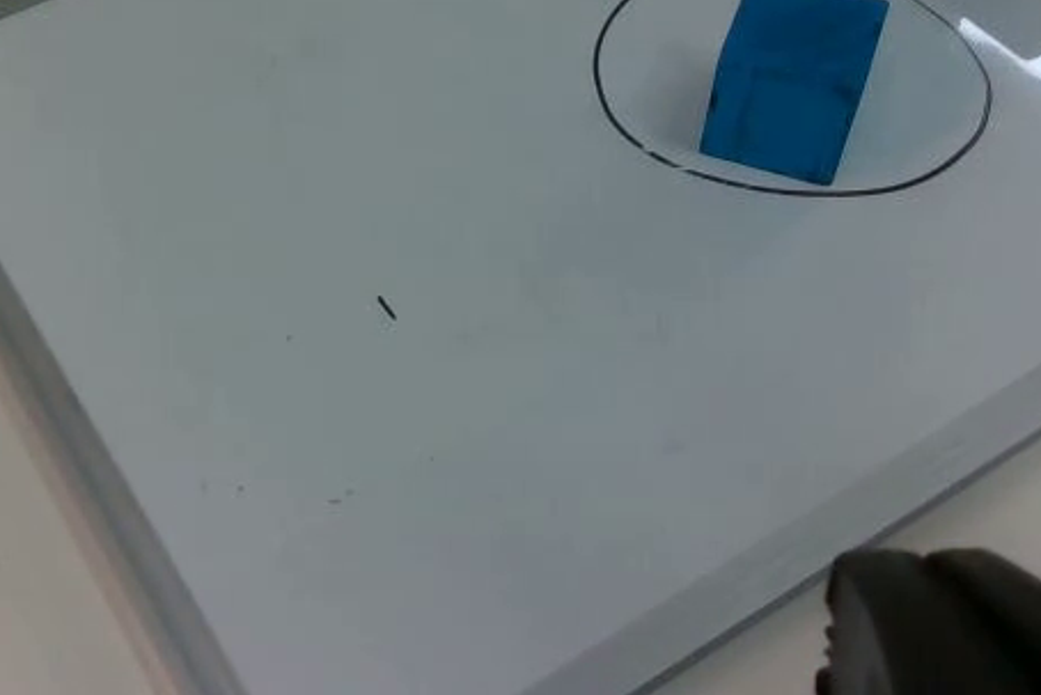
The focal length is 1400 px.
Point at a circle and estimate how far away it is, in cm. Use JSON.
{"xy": [922, 115], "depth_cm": 53.3}
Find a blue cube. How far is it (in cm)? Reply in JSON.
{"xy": [801, 47], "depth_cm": 48.4}
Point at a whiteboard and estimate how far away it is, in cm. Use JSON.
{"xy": [459, 407], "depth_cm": 45.6}
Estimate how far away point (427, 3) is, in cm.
59.0
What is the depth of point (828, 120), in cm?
49.0
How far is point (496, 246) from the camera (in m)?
0.50
